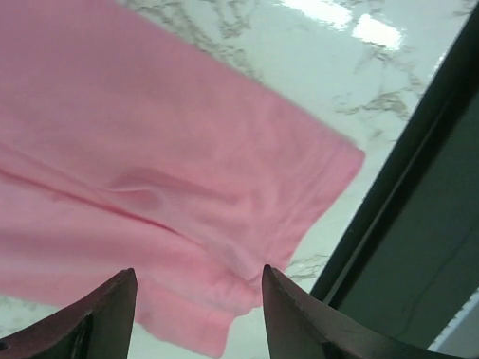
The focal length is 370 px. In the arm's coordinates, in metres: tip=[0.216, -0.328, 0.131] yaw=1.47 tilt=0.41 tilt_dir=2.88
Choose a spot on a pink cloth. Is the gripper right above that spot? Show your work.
Pink cloth: pixel (74, 147)
Going straight down, the gripper lands at: (185, 174)
Offset right in the image: about -0.073 m
Offset up in the image: about 0.022 m
Image right, in the arm's axes = (cos(yaw), sin(yaw)) = (cos(1.47), sin(1.47)) = (0.101, 0.995)
Image up, in the arm's axes = (-sin(yaw), cos(yaw)) = (-0.995, 0.101)
Move = offset right * image right + offset up * image up = -0.073 * (0.101, 0.995) + 0.022 * (-0.995, 0.101) = (-0.029, -0.070) m
Goal = tip + move = (0.216, -0.328) + (-0.029, -0.070) = (0.187, -0.398) m
Length of the move = sqrt((-0.029)^2 + (-0.070)^2) = 0.076 m
Lined up (within 0.02 m)? 0.076 >= 0.02, so no
